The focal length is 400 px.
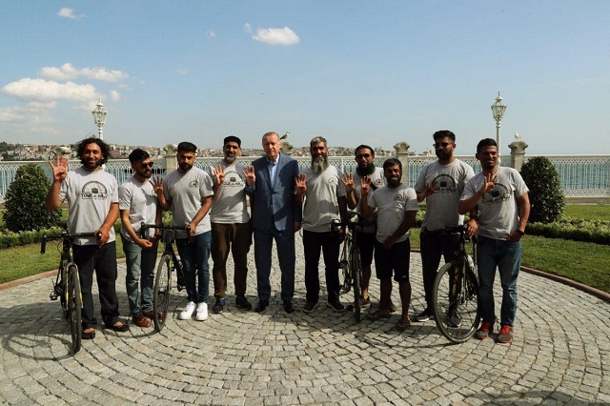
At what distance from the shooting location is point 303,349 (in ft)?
13.3

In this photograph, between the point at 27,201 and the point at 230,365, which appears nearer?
the point at 230,365

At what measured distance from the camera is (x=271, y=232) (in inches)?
201

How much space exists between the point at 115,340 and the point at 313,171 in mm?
2912

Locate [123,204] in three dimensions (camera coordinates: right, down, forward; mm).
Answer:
(-2027, 16, 4457)

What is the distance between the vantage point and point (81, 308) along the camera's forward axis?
13.6ft

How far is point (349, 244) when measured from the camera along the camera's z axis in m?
6.12

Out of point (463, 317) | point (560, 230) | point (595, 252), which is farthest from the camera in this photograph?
point (560, 230)

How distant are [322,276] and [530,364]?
149 inches

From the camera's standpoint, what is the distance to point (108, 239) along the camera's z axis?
14.2ft

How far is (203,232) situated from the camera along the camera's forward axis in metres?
4.90

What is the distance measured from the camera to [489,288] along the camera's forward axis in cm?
431

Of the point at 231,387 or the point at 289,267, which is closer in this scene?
the point at 231,387

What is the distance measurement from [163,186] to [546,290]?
18.6 feet

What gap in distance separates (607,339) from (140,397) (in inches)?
181

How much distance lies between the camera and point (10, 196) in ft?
36.6

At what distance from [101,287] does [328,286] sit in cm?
268

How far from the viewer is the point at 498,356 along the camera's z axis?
3.82 meters

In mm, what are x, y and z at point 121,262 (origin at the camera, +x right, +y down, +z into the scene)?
(-3809, 1237, 8289)

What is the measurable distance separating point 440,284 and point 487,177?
122cm

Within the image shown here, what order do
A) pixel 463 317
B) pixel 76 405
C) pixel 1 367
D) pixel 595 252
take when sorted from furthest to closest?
pixel 595 252, pixel 463 317, pixel 1 367, pixel 76 405

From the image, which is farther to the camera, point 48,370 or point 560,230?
point 560,230

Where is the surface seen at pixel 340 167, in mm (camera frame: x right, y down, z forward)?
(1733, -1733, 19359)
